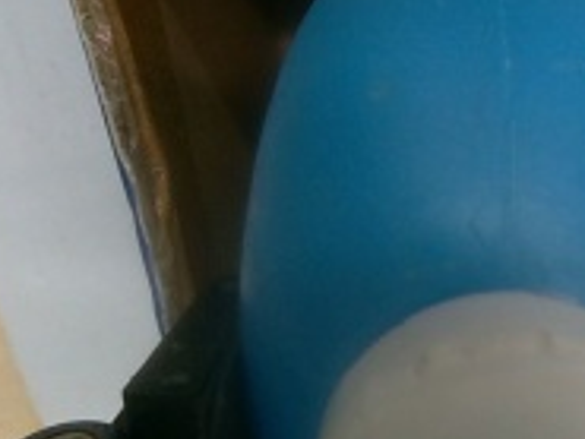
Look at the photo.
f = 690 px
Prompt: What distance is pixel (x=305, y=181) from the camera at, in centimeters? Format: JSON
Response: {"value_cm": 7.5}

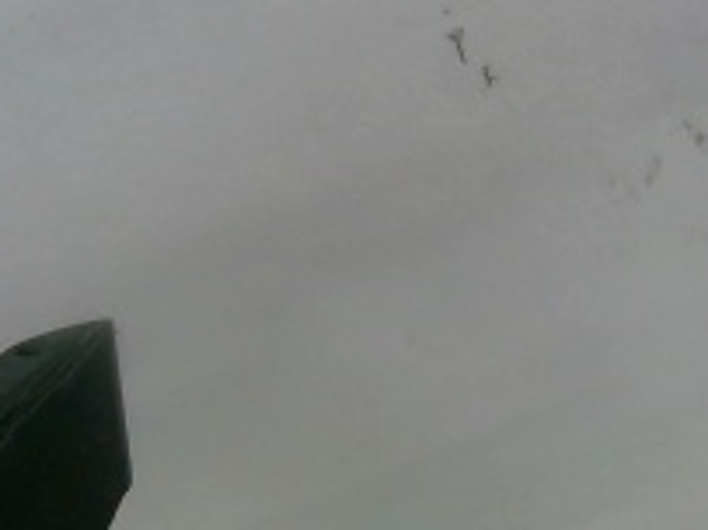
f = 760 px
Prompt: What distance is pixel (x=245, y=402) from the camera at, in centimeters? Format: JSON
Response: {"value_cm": 19.5}

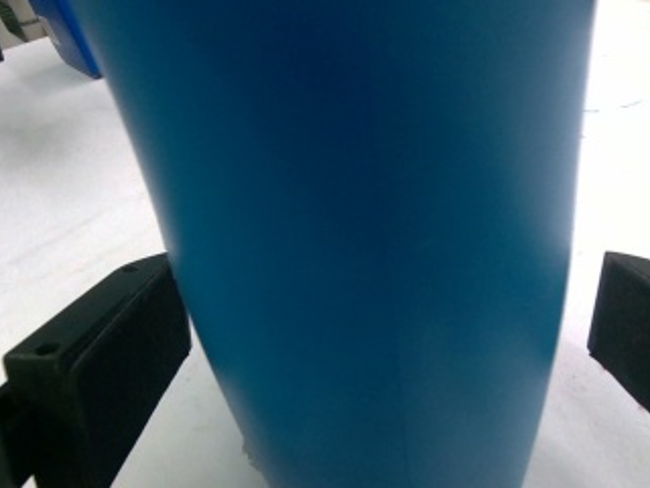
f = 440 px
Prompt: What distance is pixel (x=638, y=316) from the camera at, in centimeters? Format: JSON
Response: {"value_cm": 7.6}

